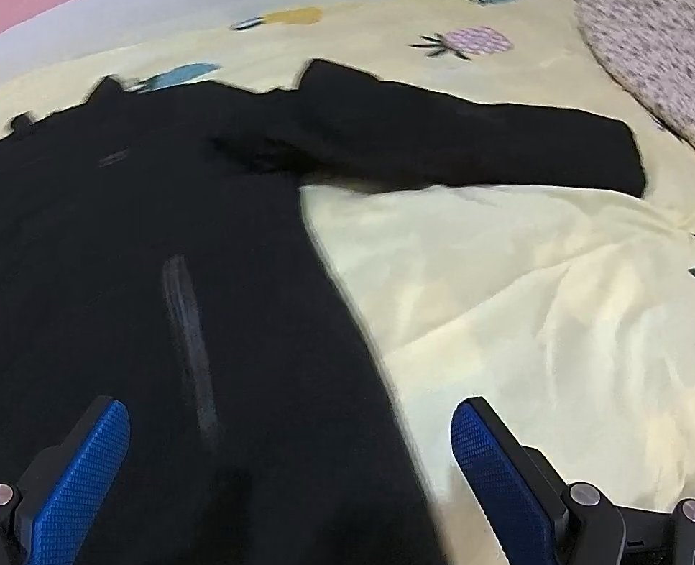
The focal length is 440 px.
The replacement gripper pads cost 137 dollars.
[request] How far into the scene is the point at column 240, row 476, counting from the camera?
[reply] Depth: 17.5 cm.
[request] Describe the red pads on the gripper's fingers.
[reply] The pads on the gripper's fingers are blue, not red.
[request] From this vantage point, how far off is the point at column 352, row 203?
[reply] Around 36.9 cm.
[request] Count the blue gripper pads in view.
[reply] Two blue pads.
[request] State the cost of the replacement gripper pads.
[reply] The replacement gripper pads cost 137 dollars.
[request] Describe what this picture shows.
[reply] A black garment with a sleeve stretched out lies on pale yellow fabric printed with fruit, with two blue-padded gripper fingers in the foreground.
[request] Tell me how much more distant the yellow quilt located at column 576, row 319 is than the point at column 290, row 483.
[reply] The yellow quilt located at column 576, row 319 is 8.6 cm farther back.
